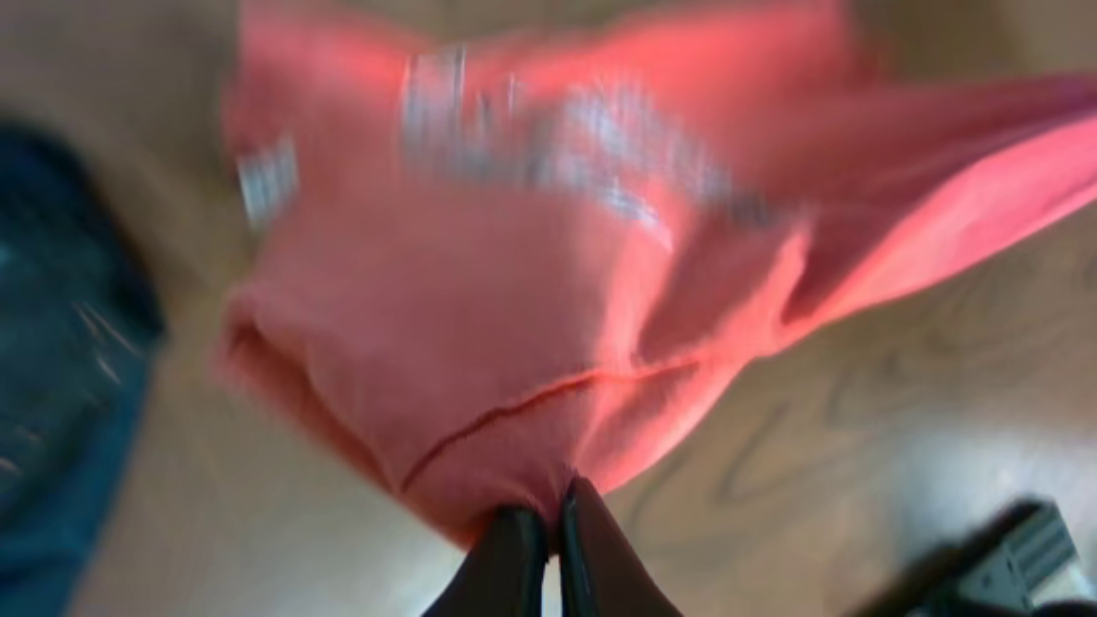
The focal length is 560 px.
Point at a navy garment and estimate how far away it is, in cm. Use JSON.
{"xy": [81, 328], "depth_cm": 26.4}
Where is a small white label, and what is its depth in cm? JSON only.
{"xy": [268, 168], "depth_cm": 38.8}
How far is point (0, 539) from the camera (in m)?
0.27
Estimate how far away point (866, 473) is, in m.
0.52
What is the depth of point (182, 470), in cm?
34.3
